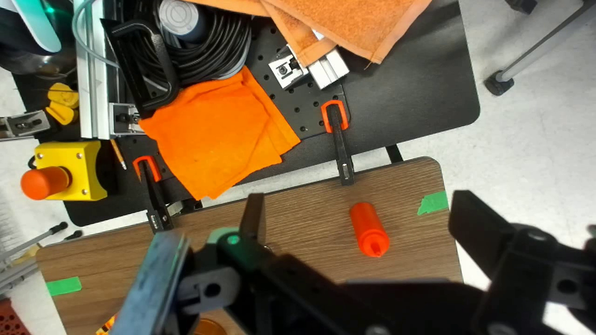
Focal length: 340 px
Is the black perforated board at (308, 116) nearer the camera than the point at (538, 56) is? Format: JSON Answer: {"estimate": true}
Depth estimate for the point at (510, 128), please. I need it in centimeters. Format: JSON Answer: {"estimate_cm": 109.3}
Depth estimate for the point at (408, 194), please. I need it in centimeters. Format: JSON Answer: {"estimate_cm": 45.9}
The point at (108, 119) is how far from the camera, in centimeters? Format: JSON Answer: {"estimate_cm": 42.1}
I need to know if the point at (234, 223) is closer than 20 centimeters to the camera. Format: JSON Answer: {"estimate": false}
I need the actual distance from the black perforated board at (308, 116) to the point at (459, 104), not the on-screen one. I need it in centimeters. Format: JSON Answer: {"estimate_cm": 18.9}
